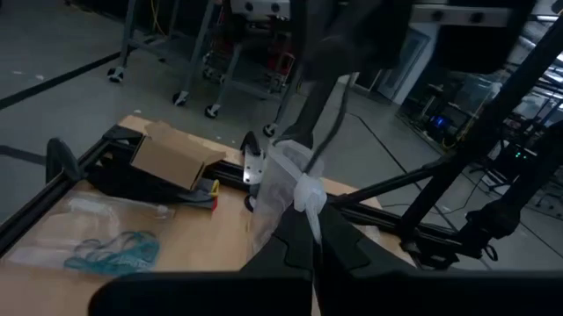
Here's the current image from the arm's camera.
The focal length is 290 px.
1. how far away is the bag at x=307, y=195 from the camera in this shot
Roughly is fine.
~0.10 m
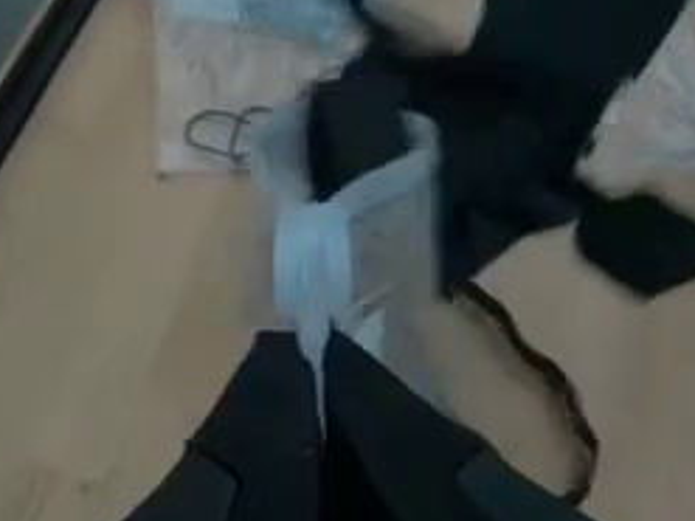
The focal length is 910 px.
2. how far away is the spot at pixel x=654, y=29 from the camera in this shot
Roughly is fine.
~0.32 m
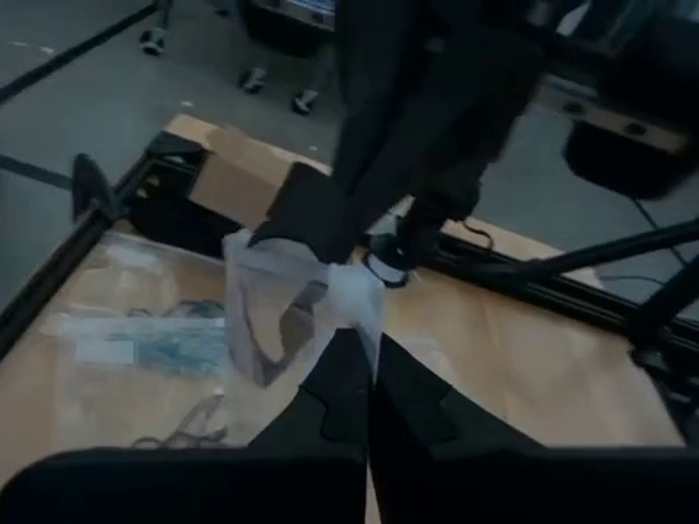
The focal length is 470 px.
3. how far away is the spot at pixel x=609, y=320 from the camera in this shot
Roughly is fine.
~0.71 m
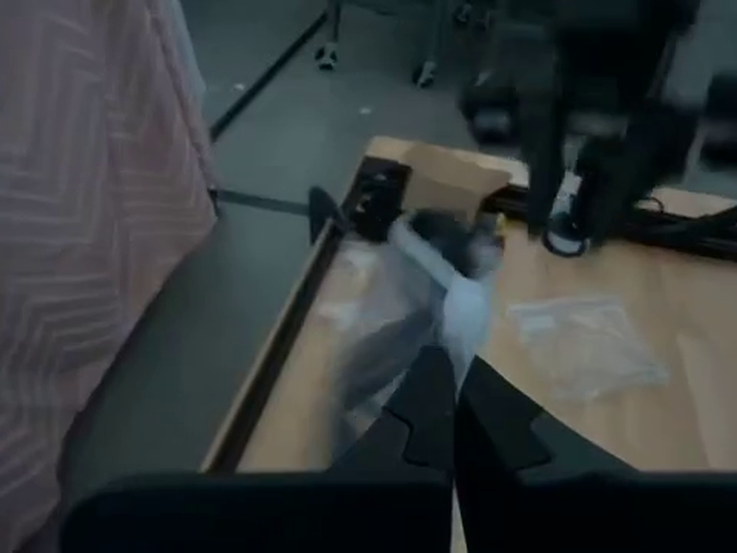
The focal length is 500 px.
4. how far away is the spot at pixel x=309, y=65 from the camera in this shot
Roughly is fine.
~2.97 m
